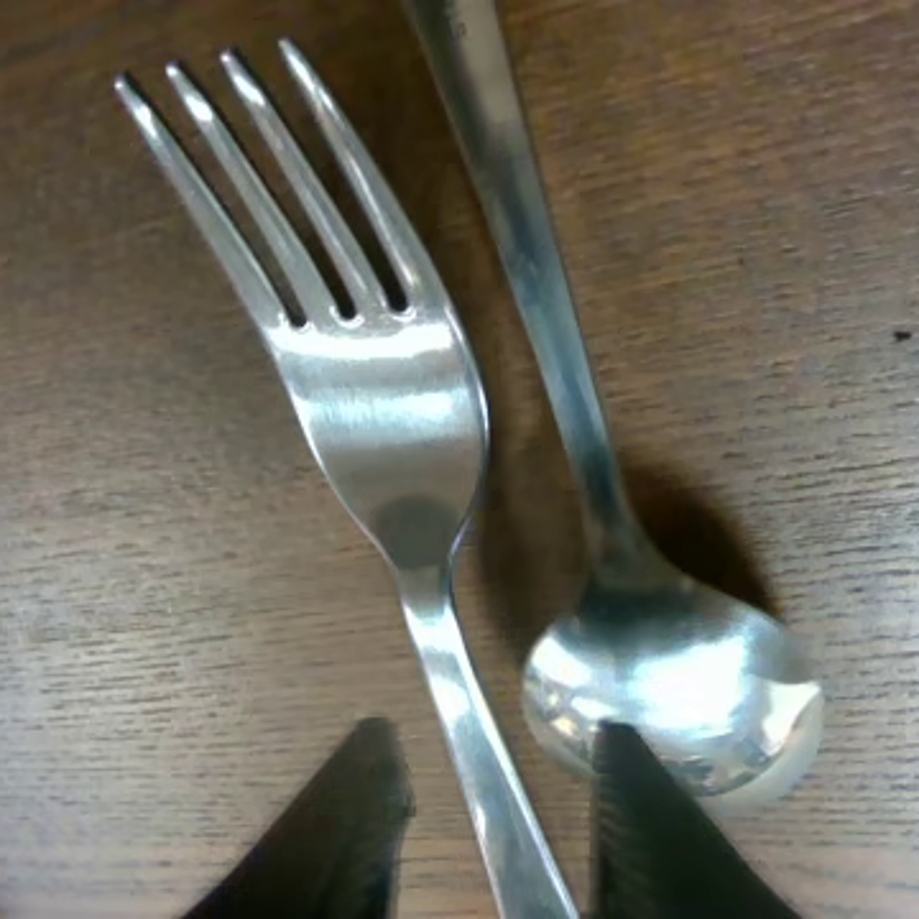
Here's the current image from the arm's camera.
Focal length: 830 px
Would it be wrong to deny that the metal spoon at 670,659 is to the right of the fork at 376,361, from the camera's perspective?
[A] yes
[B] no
A
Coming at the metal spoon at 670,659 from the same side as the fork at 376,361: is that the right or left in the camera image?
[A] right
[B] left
B
